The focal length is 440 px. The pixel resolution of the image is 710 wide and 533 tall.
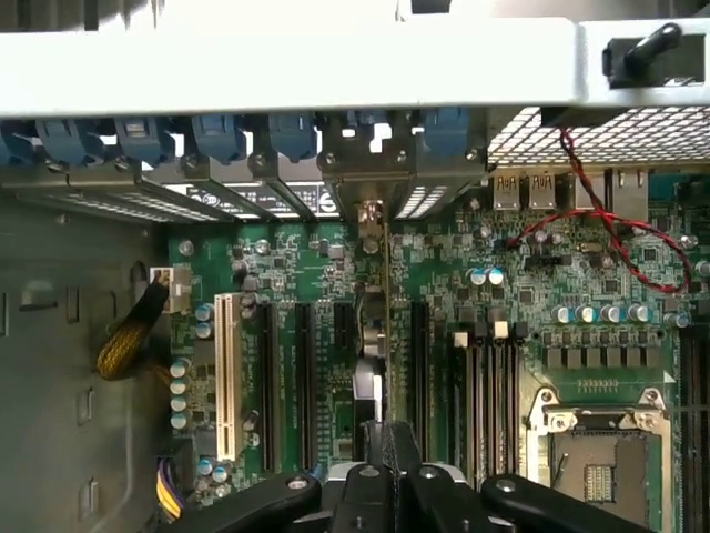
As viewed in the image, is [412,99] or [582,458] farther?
[582,458]

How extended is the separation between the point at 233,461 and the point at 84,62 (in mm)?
210

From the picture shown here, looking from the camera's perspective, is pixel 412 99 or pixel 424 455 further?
pixel 424 455

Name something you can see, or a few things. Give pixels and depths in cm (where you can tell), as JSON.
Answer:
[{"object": "empty processor socket", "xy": [605, 454], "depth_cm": 23.1}, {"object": "gpu", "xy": [373, 333]}, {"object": "green motherboard", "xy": [520, 289], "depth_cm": 23.4}]

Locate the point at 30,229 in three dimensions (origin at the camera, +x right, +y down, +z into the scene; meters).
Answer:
(-0.113, -0.015, 0.150)

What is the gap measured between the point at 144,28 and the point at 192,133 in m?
0.18

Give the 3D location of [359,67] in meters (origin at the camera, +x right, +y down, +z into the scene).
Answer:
(0.001, -0.040, 0.084)

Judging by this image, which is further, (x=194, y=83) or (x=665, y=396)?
(x=665, y=396)

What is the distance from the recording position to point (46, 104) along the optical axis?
3.37 inches

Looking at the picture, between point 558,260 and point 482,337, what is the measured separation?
57mm

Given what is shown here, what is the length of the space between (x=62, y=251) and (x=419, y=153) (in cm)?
13.9

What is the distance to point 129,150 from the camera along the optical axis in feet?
0.39

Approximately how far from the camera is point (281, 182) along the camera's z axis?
0.443ft

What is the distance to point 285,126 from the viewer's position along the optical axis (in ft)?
0.37

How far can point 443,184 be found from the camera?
13.9cm

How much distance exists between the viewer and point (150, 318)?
17.8 cm

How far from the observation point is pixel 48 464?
157mm

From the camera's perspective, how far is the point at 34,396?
152 mm
